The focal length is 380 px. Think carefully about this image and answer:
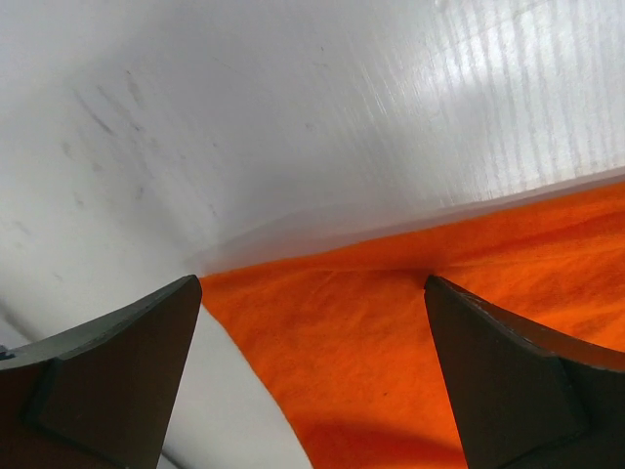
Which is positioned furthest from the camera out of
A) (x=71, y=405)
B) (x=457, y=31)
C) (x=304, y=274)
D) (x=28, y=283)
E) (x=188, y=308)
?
(x=28, y=283)

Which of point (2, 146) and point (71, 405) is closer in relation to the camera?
point (71, 405)

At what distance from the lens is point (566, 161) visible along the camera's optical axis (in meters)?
0.124

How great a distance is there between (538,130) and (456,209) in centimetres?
3.6

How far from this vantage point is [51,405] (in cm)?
6.7

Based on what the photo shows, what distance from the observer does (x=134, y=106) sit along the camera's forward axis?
0.443ft

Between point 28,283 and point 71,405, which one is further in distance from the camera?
point 28,283

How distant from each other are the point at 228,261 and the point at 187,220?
0.079ft

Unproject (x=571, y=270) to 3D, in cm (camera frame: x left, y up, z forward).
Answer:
(-9.6, -1.1, 14.2)

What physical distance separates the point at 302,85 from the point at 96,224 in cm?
10.7

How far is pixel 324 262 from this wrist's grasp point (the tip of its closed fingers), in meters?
0.012

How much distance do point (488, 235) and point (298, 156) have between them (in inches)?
2.92

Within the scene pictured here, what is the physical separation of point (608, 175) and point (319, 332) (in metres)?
0.124

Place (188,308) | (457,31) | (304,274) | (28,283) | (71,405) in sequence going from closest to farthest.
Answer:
(71,405) → (457,31) → (188,308) → (304,274) → (28,283)

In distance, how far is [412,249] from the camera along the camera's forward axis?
0.146m

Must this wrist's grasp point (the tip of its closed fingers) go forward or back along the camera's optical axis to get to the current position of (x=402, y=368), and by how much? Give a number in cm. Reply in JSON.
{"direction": "forward", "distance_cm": 2.9}

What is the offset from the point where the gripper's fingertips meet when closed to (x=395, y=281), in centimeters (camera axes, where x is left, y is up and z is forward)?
(-3.5, 0.0, 0.6)

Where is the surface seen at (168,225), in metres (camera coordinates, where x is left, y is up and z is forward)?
(0.061, 0.006, 0.159)

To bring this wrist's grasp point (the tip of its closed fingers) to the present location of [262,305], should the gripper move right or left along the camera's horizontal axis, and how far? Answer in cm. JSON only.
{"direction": "left", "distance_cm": 2.2}

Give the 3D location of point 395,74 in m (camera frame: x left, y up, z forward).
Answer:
(-0.025, 0.051, 0.118)

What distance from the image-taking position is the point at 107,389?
85 mm

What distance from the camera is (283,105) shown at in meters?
0.128

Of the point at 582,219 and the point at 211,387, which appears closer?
the point at 582,219

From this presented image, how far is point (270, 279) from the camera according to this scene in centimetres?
16.3

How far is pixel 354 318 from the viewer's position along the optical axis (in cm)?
16.7

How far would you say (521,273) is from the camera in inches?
5.73

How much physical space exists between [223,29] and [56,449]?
0.117 m
